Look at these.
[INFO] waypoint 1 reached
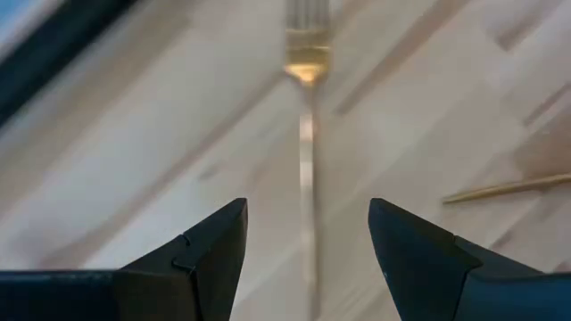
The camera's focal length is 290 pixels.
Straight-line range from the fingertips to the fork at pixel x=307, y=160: 9 centimeters.
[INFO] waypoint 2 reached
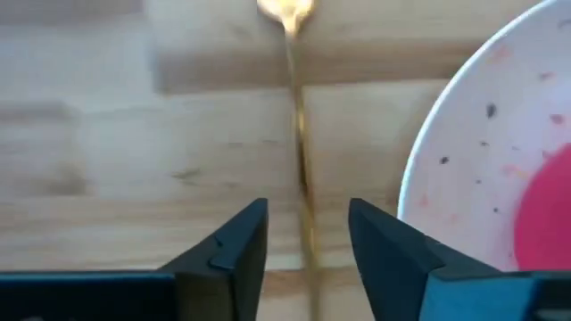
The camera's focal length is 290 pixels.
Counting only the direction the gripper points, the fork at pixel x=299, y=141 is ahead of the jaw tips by 3 centimeters.
